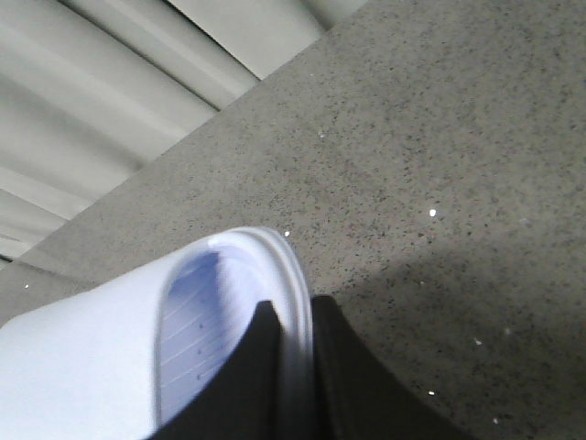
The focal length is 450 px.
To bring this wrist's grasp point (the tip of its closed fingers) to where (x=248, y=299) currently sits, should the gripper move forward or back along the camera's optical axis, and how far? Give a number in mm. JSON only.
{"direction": "forward", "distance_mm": 29}

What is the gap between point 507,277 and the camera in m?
0.243

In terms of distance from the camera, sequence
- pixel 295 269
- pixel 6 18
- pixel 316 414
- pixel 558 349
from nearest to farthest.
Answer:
pixel 316 414 < pixel 295 269 < pixel 558 349 < pixel 6 18

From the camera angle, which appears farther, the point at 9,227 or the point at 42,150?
the point at 9,227

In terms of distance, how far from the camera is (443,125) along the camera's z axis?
0.320m

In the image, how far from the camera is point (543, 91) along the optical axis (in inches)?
11.00

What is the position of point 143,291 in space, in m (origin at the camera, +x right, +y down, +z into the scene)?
(-0.049, 0.026, 0.143)

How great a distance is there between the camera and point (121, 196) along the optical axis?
0.659m

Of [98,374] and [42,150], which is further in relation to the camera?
[42,150]

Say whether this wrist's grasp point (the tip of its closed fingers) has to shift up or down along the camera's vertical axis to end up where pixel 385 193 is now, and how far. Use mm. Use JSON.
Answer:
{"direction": "up", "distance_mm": 44}

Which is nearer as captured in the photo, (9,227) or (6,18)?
(6,18)

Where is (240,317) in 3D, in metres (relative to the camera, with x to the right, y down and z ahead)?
(-0.019, 0.035, 0.148)

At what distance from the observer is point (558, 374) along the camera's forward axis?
8.20 inches

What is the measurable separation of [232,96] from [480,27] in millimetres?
305

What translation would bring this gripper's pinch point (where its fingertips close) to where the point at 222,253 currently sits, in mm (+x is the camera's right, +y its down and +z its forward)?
(-25, -18, 28)

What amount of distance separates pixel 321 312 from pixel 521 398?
6.43 inches

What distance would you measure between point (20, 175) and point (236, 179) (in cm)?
37.9

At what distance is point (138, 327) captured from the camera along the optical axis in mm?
134

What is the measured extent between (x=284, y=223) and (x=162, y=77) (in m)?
0.268

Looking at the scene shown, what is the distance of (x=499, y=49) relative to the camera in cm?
31.7

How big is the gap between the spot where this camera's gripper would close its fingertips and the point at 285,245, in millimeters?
23

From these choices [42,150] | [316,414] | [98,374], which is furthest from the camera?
[42,150]

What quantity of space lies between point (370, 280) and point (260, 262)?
0.637ft

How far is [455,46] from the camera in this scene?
1.137ft

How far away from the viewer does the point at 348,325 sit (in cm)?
9.6

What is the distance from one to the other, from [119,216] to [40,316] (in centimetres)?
48.6

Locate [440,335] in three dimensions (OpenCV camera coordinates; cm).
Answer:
(8.1, 7.0, 25.3)
